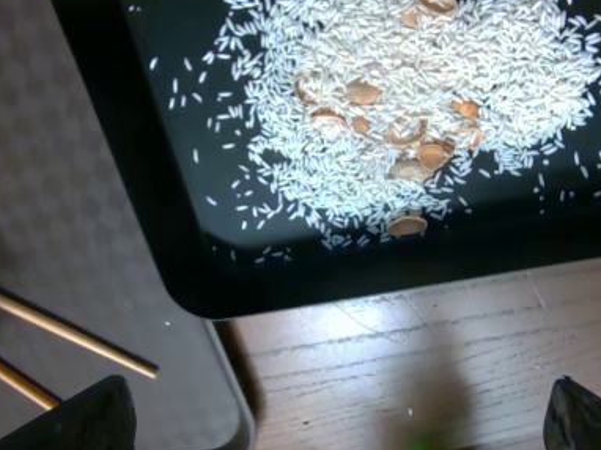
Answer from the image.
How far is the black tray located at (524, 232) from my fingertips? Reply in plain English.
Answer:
From the end effector fingertips to the black tray located at (524, 232) it is 19.6 cm.
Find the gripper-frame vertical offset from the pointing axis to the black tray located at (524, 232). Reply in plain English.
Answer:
The gripper's vertical error to the black tray located at (524, 232), expressed in its own frame, is 3.5 cm down.
